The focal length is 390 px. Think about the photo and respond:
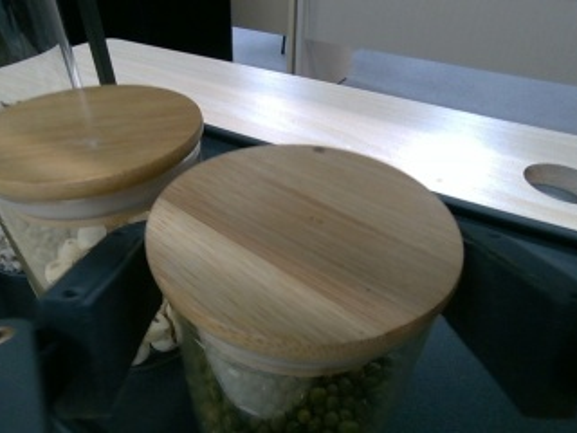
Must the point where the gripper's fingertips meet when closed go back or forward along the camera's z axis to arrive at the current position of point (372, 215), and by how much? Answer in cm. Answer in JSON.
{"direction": "back", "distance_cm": 2.9}

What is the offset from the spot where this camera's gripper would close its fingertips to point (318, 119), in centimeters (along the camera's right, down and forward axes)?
(2.4, -9.4, 24.3)

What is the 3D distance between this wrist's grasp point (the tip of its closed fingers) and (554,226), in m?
0.185

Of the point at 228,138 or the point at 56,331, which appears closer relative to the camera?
the point at 56,331

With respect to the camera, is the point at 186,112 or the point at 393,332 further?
the point at 186,112

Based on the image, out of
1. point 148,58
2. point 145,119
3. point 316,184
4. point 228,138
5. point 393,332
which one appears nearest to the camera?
point 393,332

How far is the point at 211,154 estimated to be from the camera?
287mm

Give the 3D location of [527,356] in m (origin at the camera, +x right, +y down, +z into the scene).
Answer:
(0.045, 0.026, 0.076)

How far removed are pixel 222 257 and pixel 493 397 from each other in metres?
0.137

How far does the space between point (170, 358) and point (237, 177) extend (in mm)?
97

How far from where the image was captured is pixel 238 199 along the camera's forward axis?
86 millimetres

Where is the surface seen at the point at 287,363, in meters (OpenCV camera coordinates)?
(0.000, 0.024, 0.063)

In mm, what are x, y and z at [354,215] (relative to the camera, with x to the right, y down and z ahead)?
(14, 0, 84)

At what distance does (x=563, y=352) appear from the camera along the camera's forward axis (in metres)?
0.071

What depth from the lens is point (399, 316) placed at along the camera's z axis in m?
0.064

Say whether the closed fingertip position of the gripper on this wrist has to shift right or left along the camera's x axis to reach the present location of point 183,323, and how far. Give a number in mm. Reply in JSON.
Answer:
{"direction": "left", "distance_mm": 21}

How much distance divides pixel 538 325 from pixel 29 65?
0.170 meters

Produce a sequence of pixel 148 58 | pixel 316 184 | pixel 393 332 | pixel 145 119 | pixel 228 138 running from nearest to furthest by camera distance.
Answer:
pixel 393 332 < pixel 316 184 < pixel 145 119 < pixel 228 138 < pixel 148 58

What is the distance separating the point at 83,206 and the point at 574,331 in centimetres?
11.0

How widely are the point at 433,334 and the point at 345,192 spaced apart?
0.378 ft

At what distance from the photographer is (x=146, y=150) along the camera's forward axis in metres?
0.102

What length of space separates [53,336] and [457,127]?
0.352 m

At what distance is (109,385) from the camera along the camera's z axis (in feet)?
0.229

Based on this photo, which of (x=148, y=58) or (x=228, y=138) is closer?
(x=228, y=138)

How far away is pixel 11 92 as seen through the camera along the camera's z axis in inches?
5.45

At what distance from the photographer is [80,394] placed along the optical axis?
0.068m

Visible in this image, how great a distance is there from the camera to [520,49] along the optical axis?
51.20 inches
